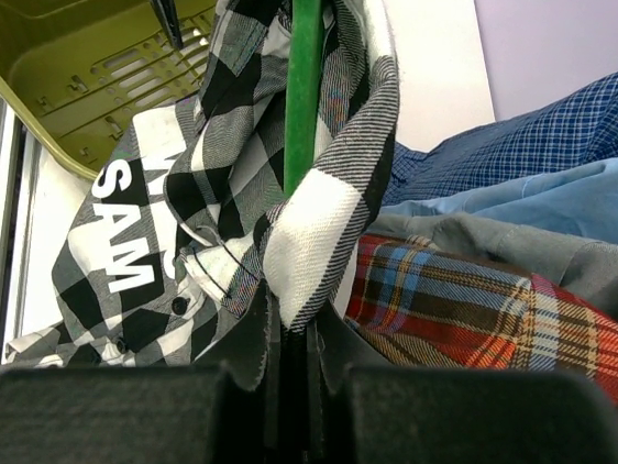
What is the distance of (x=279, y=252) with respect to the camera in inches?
4.20

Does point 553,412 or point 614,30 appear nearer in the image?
point 553,412

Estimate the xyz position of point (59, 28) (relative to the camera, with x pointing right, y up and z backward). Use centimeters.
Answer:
(-29.4, 24.1, -49.8)

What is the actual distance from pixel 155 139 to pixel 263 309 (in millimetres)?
265

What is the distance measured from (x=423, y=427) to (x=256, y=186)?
0.823ft

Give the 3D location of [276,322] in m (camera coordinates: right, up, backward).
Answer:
(-0.008, -0.022, -0.105)

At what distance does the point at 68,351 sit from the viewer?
0.379 m

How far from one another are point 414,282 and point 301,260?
10.3 centimetres

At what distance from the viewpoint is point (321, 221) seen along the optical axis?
0.105m

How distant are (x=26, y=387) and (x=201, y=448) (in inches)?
0.59

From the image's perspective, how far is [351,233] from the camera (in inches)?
4.29

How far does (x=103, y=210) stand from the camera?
0.329 meters

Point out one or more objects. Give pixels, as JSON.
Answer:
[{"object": "green hanger", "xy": [304, 77]}]

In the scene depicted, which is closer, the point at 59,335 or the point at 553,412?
the point at 553,412

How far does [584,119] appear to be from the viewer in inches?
12.22

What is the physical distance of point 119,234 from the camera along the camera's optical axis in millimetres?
326

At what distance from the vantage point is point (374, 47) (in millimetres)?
123

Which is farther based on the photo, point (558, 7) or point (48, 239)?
point (558, 7)
